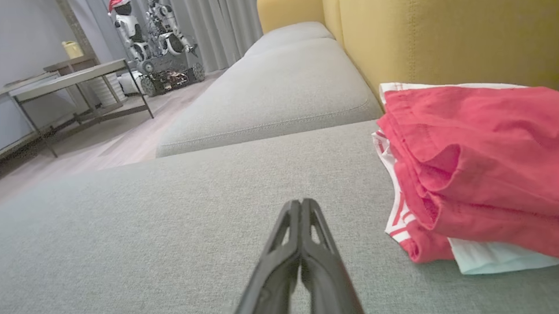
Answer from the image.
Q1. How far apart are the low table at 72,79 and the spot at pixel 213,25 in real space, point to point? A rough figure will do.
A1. 2.0 m

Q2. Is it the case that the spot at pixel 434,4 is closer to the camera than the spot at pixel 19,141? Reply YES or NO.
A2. YES

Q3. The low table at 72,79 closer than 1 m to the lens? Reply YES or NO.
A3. NO

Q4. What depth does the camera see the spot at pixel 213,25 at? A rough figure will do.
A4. 3.6 m

